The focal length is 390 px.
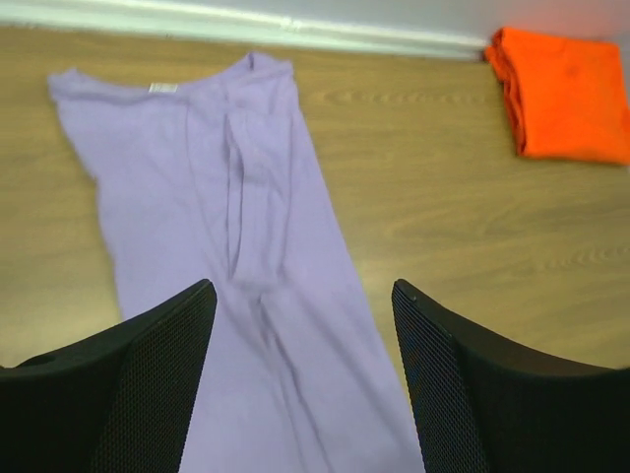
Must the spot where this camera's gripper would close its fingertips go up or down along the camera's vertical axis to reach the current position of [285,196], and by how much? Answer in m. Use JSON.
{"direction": "up", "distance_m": 0.064}

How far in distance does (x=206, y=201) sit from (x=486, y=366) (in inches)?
13.63

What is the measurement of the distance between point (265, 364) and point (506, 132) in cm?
43.5

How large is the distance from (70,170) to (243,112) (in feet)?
0.57

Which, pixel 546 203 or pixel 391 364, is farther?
pixel 546 203

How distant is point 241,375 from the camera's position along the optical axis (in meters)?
0.35

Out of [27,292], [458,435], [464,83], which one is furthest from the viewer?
[464,83]

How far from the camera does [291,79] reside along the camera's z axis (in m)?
0.43

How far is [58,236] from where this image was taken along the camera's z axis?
334 millimetres

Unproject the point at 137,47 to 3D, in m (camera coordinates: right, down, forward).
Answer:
(-0.184, -0.198, 0.388)

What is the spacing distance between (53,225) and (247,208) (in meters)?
0.17

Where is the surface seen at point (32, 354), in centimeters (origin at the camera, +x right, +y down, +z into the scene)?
(-23.4, 9.2, 31.2)

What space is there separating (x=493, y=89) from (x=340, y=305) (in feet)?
1.24

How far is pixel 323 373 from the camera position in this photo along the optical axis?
1.249ft

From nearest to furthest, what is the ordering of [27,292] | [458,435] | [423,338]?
[458,435] → [423,338] → [27,292]

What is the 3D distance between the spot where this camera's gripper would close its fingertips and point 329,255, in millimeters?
259

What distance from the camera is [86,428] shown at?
69 millimetres

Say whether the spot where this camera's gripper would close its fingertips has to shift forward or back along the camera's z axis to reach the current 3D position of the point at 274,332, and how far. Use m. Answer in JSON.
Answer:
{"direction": "forward", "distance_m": 0.223}

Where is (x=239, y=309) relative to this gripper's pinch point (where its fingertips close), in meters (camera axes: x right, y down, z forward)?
(-0.069, 0.048, 0.218)

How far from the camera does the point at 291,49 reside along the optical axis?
1.457ft

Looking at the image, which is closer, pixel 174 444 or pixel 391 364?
pixel 174 444

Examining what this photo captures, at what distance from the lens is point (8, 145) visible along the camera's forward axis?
1.100 ft

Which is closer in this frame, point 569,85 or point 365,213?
point 365,213

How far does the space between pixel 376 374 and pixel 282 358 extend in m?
0.10

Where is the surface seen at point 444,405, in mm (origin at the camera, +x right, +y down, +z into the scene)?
(30, 39, 91)

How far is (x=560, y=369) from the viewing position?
0.216 ft

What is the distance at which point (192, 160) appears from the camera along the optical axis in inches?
15.07
